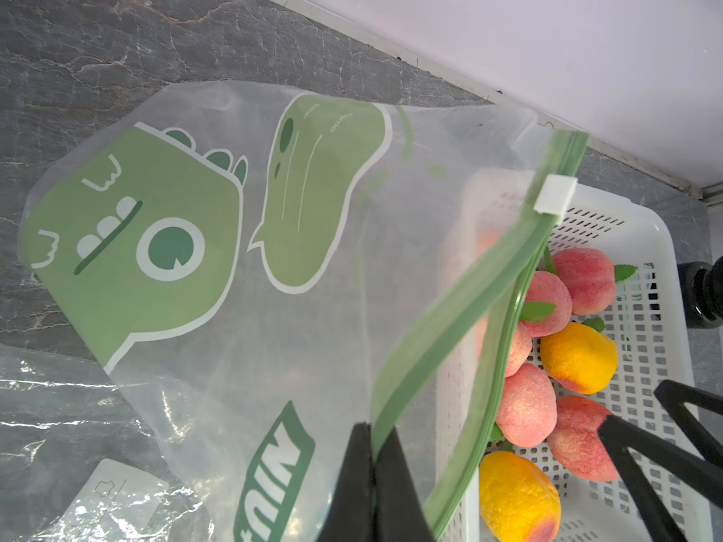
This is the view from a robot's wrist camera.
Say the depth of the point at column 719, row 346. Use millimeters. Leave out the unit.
491
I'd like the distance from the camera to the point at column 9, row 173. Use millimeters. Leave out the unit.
240
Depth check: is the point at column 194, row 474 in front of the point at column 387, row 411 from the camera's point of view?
No
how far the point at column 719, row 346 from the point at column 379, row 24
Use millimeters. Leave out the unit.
703
